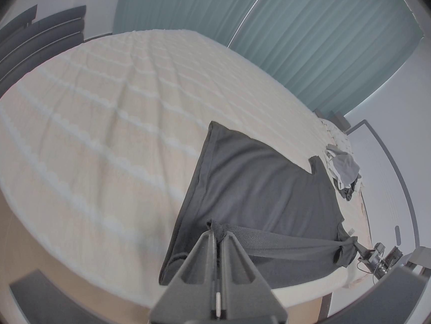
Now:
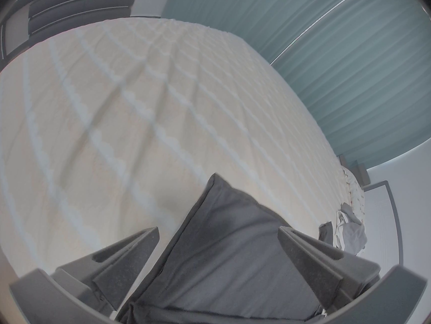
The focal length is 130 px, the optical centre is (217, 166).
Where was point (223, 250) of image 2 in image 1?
[235, 166]
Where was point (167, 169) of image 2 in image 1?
[179, 123]
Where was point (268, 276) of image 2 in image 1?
[278, 188]
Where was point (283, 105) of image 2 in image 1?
[247, 76]
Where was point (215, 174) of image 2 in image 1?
[211, 122]
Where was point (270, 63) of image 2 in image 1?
[227, 46]
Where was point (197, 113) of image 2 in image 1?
[185, 91]
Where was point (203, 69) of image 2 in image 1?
[176, 63]
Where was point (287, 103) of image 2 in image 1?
[250, 74]
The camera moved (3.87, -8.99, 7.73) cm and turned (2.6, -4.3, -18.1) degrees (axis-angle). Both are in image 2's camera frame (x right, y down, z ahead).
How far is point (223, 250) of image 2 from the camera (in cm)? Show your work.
Match in image 1: (235, 166)
Lens distortion: too large to triangulate
Depth by eye: about 15.7 cm
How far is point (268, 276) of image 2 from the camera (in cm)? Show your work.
Match in image 1: (278, 188)
Lens distortion: too large to triangulate
Depth by eye: about 17.6 cm
